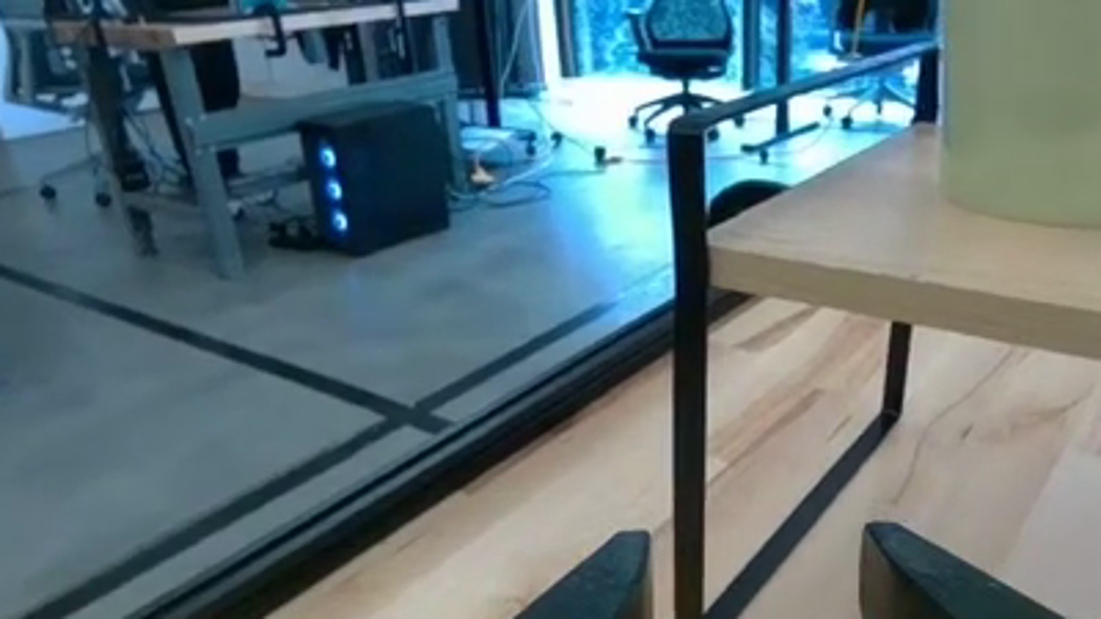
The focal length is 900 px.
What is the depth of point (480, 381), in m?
2.405
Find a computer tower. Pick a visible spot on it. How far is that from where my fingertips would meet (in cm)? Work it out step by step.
Where the fingertips would meet: at (752, 566), depth ~ 11.0 cm
Computer tower: at (375, 149), depth ~ 318.0 cm
Ahead = object depth - fingertip depth = 318.0 - 11.0 = 307.0 cm
Right of the fingertips ~ -106.0 cm
Down from the fingertips ~ -95.1 cm
Total distance = sqrt(ahead**2 + right**2 + down**2) = sqrt(307.0**2 + (-106.0)**2 + (-95.1)**2) = 338.4 cm
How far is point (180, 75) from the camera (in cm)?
285.2
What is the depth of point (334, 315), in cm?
282.6
